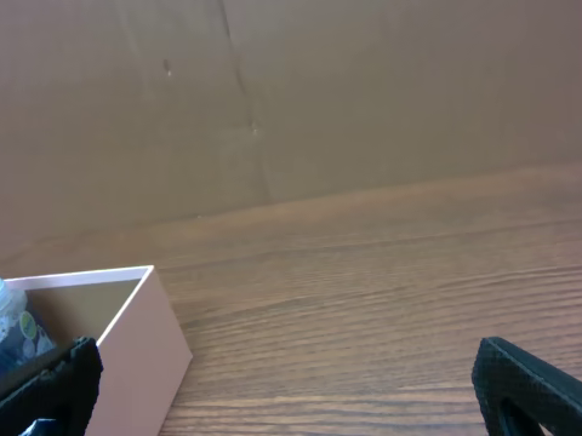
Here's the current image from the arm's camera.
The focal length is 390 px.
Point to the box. (146, 334)
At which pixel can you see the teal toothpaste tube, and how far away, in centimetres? This photo doesn't show any teal toothpaste tube.
